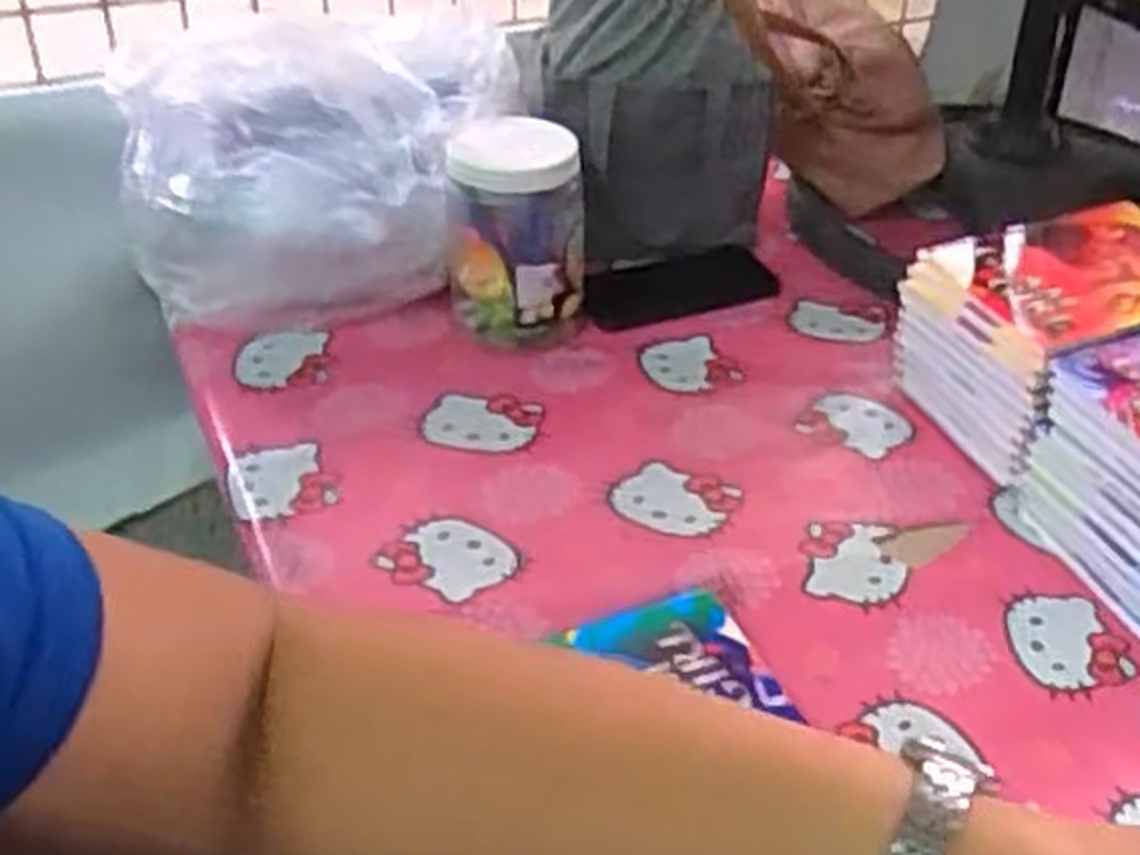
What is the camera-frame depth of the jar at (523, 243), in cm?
101.5
